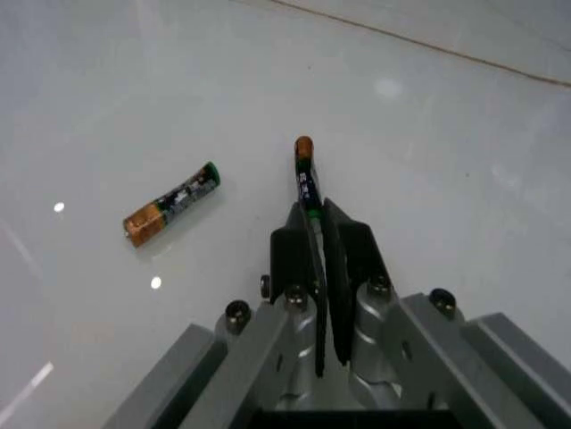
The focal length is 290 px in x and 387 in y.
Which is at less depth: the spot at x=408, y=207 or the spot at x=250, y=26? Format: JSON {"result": "spot at x=408, y=207"}
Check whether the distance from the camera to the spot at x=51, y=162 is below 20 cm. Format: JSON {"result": true}
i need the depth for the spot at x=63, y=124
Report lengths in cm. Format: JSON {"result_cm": 16.4}
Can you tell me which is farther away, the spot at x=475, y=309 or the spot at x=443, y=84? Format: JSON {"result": "spot at x=443, y=84"}
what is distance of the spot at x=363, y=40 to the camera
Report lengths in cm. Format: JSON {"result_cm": 24.5}
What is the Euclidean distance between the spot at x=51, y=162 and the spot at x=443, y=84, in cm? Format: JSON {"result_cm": 24.7}
